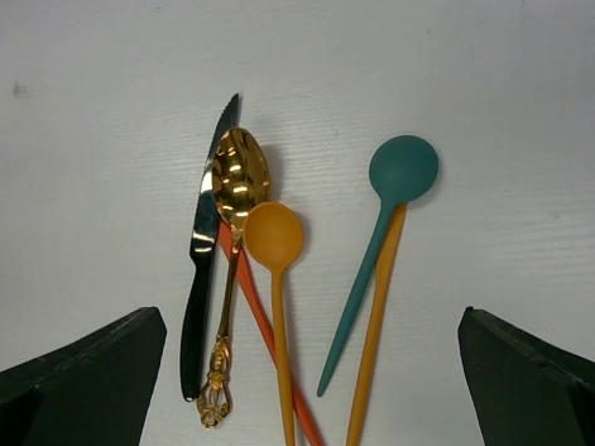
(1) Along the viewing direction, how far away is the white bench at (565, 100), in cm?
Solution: 28.5 cm
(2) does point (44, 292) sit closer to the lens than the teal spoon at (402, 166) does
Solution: No
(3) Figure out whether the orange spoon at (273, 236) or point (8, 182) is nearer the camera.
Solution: The orange spoon at (273, 236)
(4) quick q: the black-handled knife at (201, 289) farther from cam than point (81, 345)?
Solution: Yes
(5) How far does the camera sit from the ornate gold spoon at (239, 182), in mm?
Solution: 320 mm
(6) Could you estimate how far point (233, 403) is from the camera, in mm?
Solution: 336 mm
